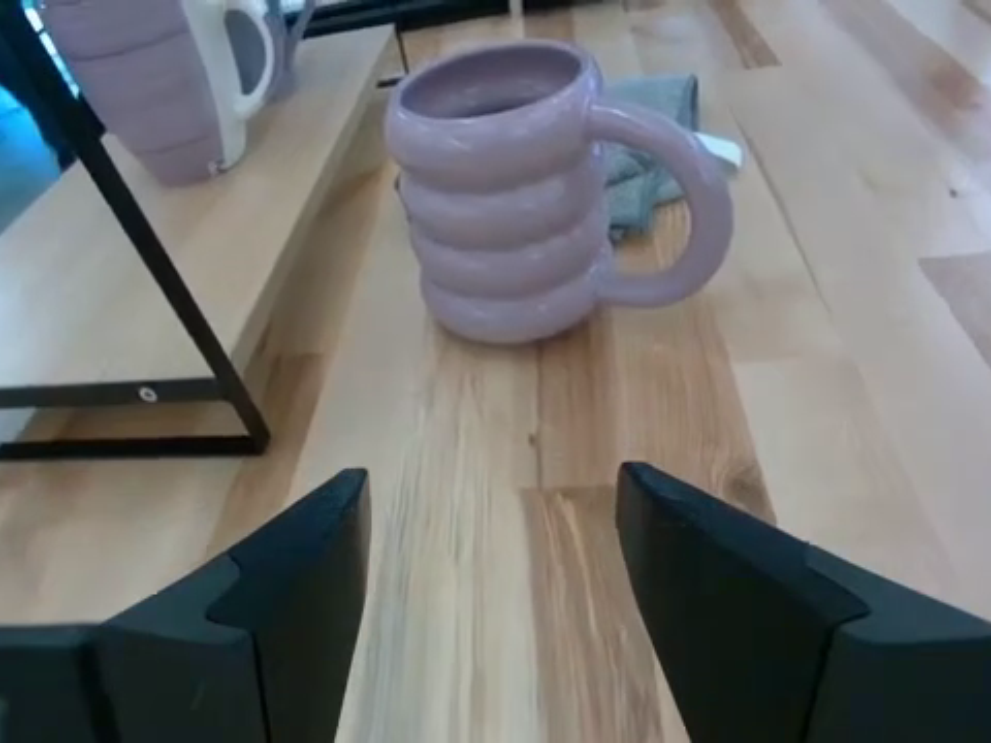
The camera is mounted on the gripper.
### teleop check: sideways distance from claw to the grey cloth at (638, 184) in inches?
right: 4.0 inches

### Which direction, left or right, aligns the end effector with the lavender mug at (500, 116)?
right

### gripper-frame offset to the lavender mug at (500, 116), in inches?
right: 0.6 inches, up: 2.4 inches, forward: 5.9 inches

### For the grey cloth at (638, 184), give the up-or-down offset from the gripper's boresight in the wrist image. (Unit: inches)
up: 1.2 inches

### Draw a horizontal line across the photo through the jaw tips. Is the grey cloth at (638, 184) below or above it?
above

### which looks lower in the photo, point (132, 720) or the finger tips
point (132, 720)

